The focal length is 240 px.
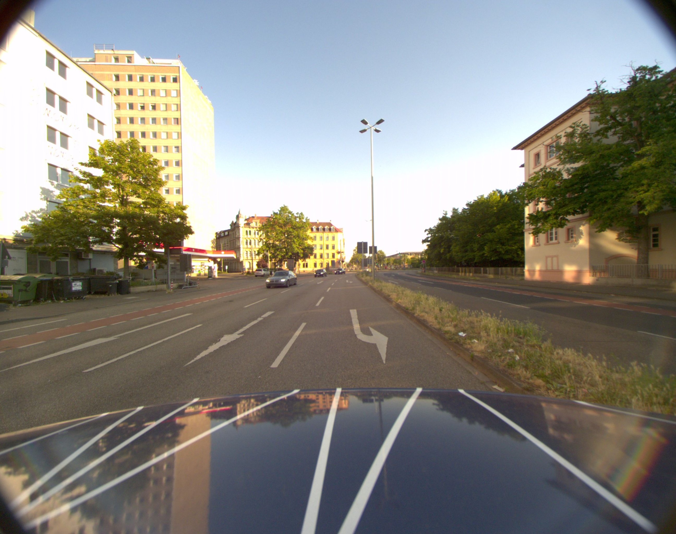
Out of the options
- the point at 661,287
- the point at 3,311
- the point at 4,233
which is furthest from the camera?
the point at 4,233

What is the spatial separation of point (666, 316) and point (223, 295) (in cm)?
2019

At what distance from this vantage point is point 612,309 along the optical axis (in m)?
8.71

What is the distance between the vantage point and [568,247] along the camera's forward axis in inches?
713

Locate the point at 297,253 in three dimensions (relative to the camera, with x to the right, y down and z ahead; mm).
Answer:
(-9979, -3927, 57417)

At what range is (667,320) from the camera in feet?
22.9

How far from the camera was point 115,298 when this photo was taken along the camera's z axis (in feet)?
49.1

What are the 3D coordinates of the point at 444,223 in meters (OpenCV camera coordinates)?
(16.32, -7.12, 36.91)

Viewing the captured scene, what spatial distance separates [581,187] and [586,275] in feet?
20.3

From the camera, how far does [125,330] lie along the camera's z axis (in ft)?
23.4

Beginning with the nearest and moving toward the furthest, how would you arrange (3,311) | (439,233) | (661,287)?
(3,311), (661,287), (439,233)

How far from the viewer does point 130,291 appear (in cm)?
1668

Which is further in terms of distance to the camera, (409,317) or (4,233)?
(4,233)

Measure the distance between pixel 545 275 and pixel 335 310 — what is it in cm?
2088

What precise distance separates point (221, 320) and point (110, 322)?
13.6 ft

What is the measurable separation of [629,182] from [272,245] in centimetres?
5402

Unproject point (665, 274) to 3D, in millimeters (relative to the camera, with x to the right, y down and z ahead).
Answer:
(21104, 320, 15376)

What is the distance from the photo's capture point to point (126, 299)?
14982 millimetres

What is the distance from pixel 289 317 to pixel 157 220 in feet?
51.2

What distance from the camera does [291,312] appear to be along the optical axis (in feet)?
29.4

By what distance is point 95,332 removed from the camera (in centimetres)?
701

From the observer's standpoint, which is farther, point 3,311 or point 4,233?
point 4,233
